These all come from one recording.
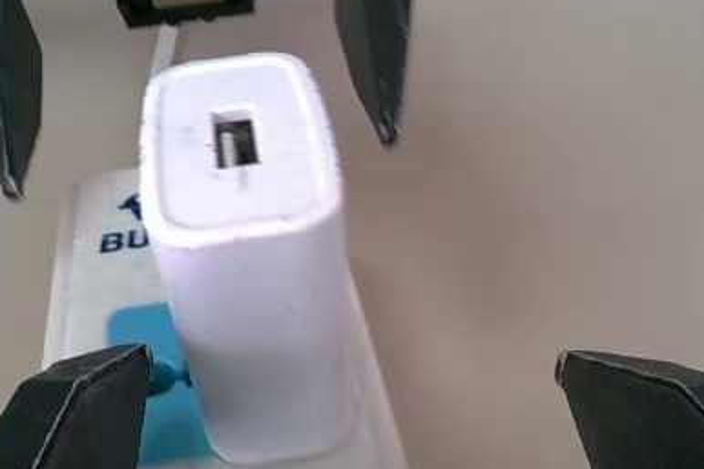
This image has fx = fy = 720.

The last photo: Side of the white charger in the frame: left.
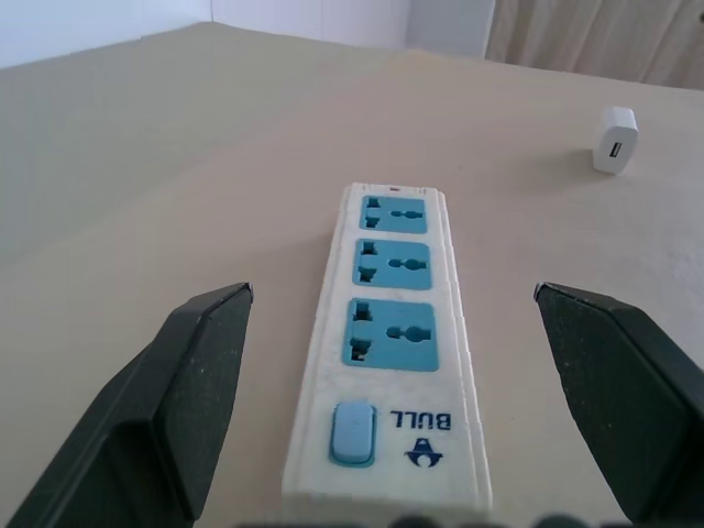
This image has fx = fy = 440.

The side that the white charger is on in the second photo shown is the right.
